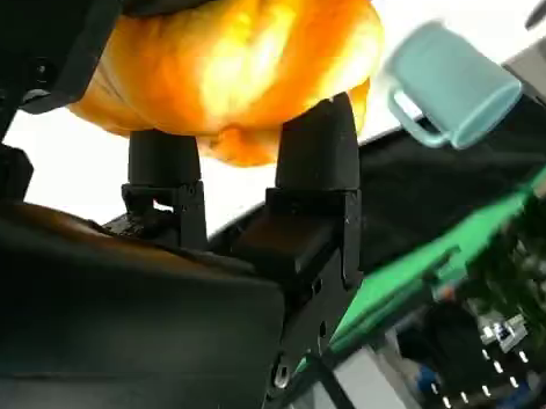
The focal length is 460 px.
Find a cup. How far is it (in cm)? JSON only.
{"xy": [460, 89], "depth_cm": 38.8}
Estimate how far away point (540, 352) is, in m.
4.205
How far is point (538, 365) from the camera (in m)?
4.226
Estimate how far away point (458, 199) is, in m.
0.846
